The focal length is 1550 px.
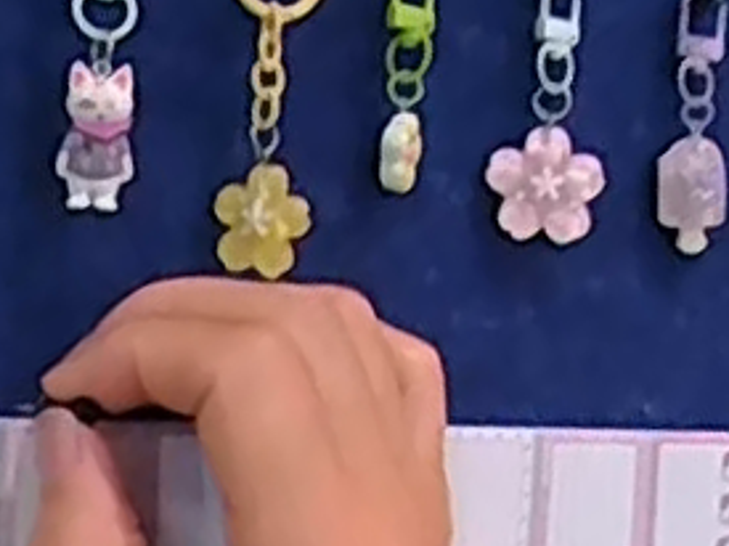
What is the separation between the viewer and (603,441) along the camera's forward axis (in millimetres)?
386

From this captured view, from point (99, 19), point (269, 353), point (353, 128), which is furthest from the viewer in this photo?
point (353, 128)

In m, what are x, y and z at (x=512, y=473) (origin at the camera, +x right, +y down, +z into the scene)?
(0.037, 0.049, 0.379)

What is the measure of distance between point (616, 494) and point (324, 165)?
0.368 feet

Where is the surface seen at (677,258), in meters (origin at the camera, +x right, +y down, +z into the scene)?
(0.081, -0.004, 0.398)

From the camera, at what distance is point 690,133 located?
0.395 m

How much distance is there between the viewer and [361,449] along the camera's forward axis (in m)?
0.307

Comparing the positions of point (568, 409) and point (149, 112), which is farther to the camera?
point (568, 409)

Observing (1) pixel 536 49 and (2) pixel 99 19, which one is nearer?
(2) pixel 99 19

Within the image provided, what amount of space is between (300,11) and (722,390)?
15.2 centimetres

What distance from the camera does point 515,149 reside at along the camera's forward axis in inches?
14.84

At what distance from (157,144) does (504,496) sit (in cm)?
12.0

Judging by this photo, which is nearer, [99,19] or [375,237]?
[99,19]

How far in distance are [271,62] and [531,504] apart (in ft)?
0.414

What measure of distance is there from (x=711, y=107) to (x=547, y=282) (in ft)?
0.209

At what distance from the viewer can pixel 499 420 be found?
0.384 m

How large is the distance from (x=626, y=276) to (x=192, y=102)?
121 mm

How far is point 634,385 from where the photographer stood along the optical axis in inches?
15.61

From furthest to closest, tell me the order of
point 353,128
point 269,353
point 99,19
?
point 353,128 > point 99,19 > point 269,353

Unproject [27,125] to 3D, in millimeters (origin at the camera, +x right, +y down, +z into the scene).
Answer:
(-72, -31, 337)

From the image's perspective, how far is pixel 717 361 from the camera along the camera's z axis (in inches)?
15.93

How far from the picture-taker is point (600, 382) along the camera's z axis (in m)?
0.393

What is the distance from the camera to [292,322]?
1.014 ft
